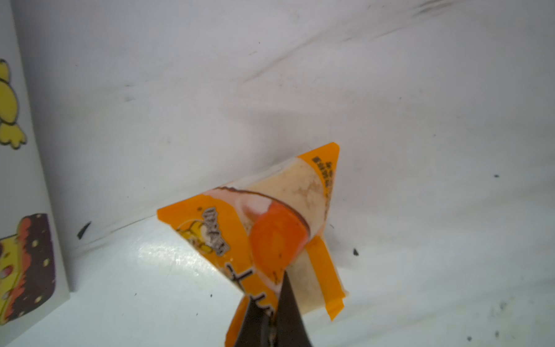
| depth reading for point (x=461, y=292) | 14.2 centimeters. |
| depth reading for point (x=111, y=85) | 11.8 centimeters. |
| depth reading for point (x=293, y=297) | 7.7 centimeters. |
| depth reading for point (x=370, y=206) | 13.2 centimeters. |
